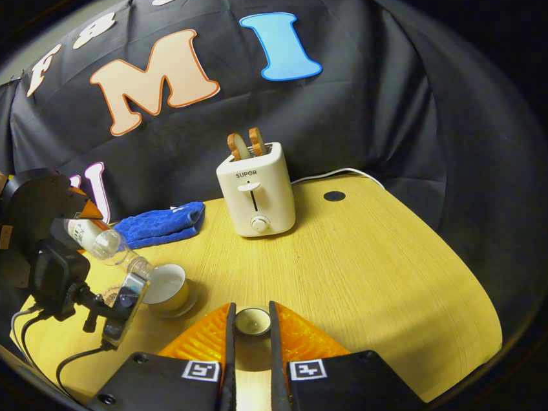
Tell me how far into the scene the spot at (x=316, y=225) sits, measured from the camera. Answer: 419 millimeters
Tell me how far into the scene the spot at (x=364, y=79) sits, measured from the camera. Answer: 444 millimeters
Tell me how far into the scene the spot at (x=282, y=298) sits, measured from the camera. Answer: 258 millimeters
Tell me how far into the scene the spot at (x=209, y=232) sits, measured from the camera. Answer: 482 millimeters
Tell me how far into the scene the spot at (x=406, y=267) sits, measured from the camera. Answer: 252 millimeters
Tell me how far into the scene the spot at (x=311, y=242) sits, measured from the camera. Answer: 368 millimeters
